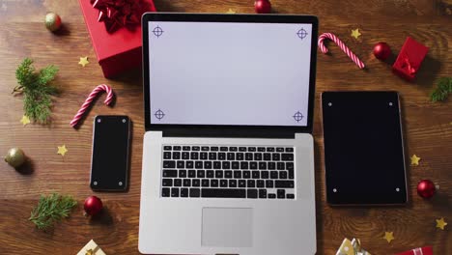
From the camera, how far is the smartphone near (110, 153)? 1.85 m.
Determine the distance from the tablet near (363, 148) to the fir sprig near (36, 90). 0.70 m.
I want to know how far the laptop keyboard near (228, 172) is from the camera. 1.82 m.
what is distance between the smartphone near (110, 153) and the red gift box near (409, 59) 0.66 m.
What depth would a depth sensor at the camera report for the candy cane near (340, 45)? 1.92 m.
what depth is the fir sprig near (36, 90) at 1.89 m.
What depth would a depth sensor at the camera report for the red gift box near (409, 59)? 1.90 m.
